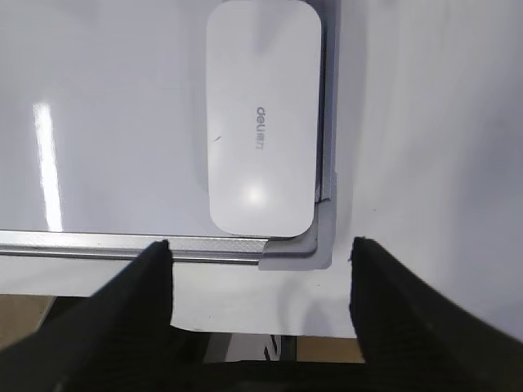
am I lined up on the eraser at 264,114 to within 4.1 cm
Yes

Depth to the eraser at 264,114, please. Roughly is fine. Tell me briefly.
It's 22 cm away.

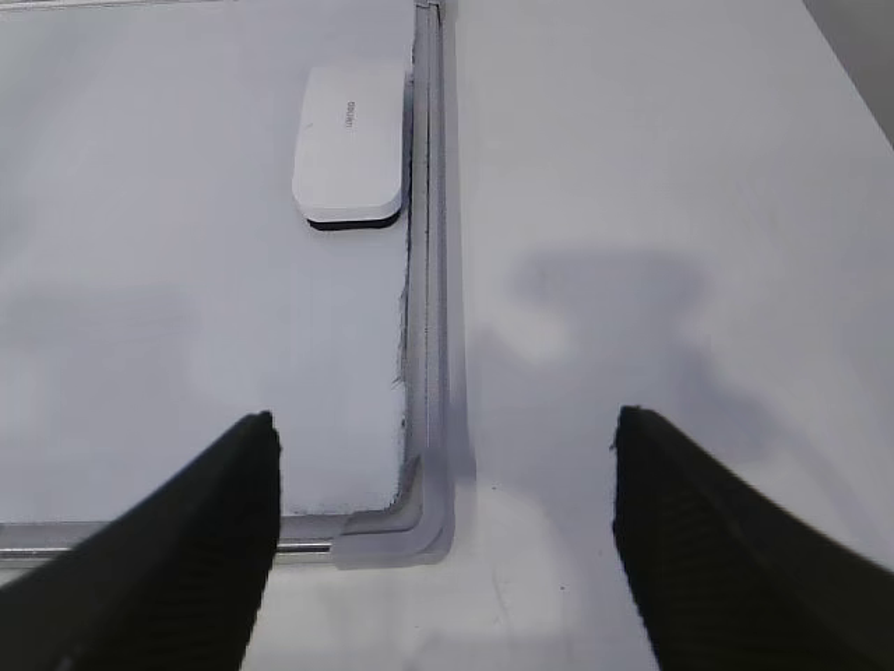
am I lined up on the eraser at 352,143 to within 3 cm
No

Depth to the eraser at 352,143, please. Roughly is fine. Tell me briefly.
It's 40 cm away.

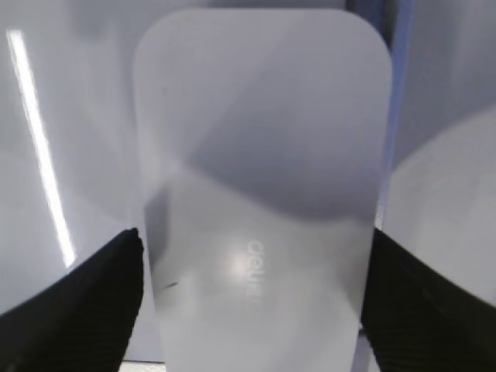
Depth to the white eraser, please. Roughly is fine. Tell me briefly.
It's 10 cm away.

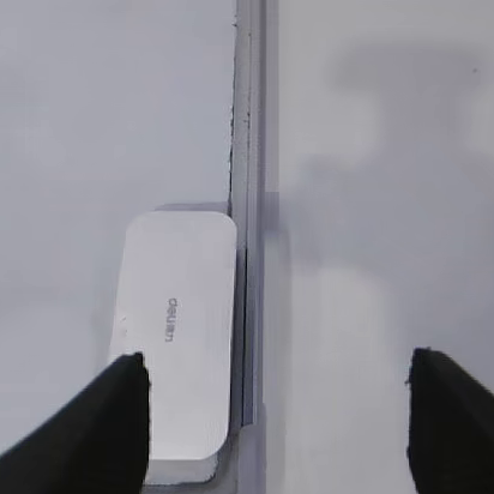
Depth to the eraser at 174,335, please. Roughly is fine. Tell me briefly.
It's 30 cm away.

